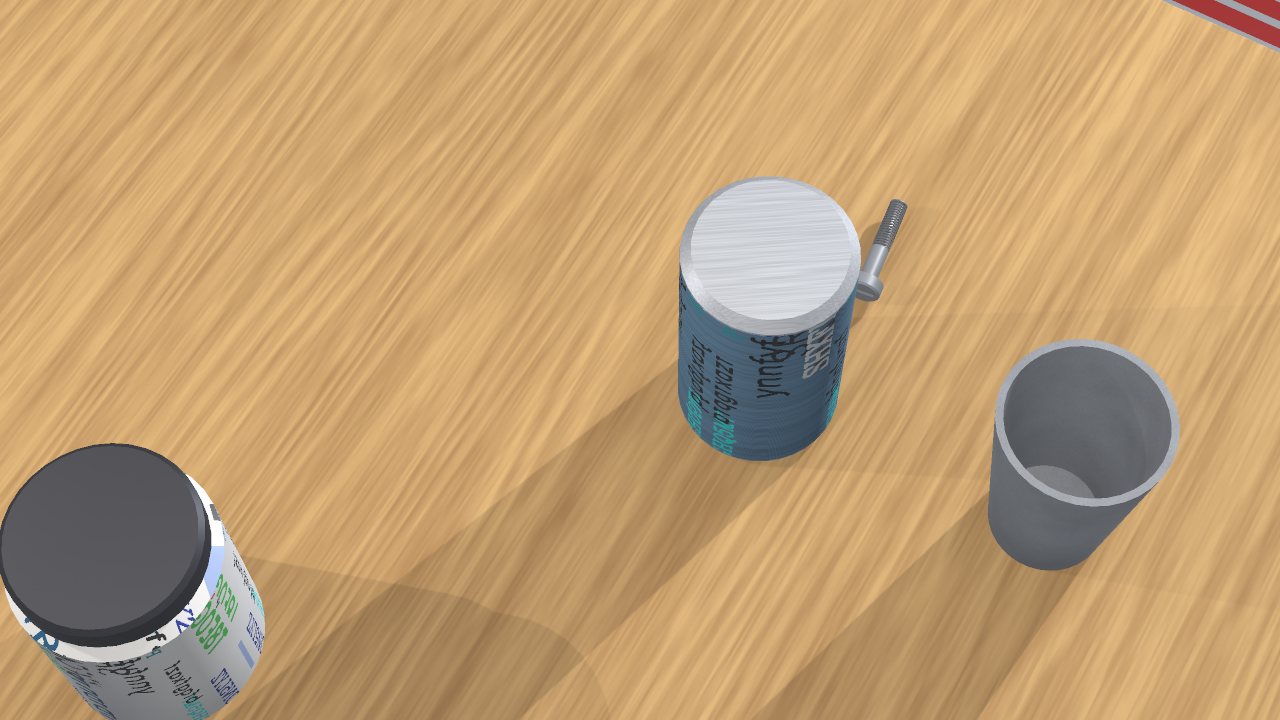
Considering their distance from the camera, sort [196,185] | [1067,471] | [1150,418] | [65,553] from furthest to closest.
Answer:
[196,185] > [1067,471] > [1150,418] > [65,553]

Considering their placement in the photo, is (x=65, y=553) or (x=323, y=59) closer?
(x=65, y=553)

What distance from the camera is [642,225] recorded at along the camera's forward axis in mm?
909

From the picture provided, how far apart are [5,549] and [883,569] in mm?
335

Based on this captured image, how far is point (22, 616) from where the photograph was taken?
73.6cm

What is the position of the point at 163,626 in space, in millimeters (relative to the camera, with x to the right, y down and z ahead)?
(-165, 92, 732)

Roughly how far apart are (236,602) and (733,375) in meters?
0.20

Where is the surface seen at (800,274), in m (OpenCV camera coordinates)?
(0.058, -0.031, 0.759)

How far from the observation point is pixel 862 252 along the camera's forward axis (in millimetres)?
902

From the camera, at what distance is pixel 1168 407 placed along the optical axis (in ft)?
2.52

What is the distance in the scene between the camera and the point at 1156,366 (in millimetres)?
877

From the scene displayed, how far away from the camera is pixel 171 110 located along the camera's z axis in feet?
3.08

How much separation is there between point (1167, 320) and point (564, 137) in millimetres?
271

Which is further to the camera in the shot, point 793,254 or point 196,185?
point 196,185

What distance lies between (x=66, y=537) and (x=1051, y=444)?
1.244ft

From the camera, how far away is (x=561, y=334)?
0.89 meters

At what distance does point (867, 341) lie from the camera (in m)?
0.88
